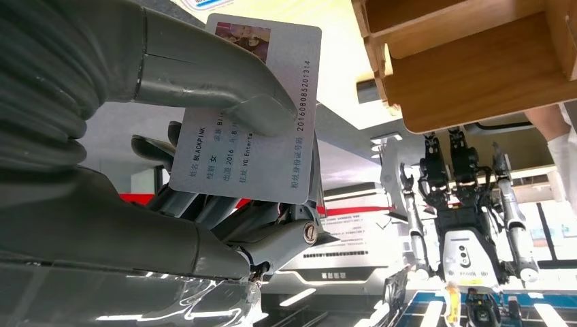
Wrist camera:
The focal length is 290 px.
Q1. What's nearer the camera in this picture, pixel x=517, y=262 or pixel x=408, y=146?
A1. pixel x=517, y=262

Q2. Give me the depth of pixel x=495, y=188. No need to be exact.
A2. 1.9m

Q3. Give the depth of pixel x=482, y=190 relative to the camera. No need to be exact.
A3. 1.9m

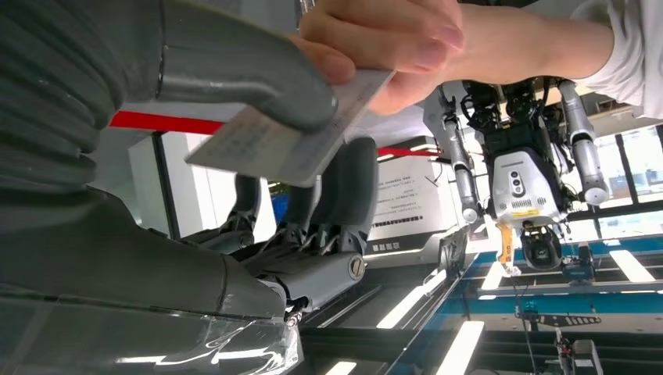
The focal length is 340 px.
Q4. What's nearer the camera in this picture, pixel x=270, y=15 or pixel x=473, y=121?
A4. pixel x=270, y=15

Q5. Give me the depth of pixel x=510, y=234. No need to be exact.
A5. 1.8m

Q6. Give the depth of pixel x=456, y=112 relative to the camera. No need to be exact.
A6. 2.0m

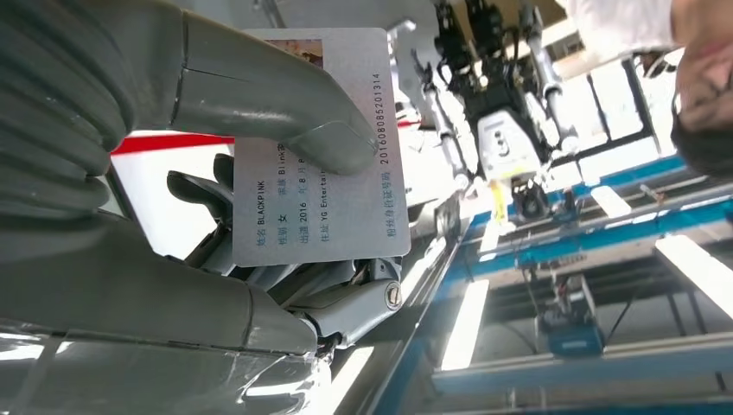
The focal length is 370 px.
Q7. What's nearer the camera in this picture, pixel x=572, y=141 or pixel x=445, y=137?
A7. pixel x=572, y=141

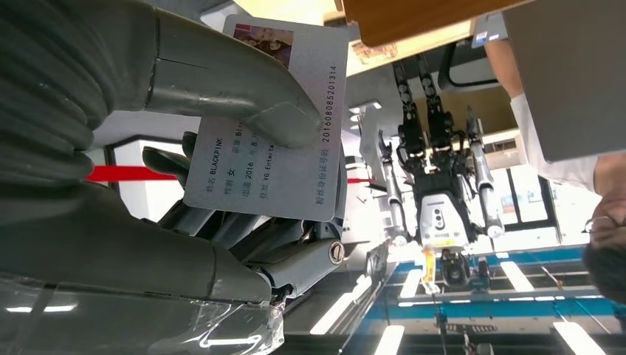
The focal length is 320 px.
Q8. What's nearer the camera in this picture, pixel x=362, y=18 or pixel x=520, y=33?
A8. pixel x=362, y=18

